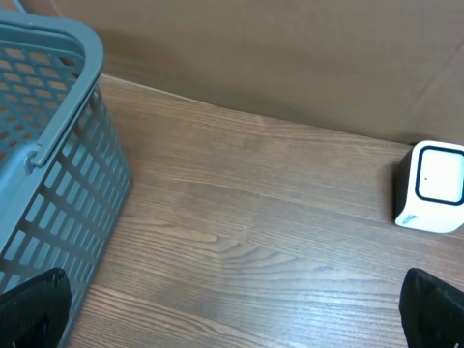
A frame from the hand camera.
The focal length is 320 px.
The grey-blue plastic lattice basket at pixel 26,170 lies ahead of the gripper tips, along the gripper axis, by 179 millimetres.
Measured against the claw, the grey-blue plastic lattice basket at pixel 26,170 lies left.
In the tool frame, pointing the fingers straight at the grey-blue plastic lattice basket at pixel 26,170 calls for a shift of 181 millimetres to the left and 46 millimetres down.
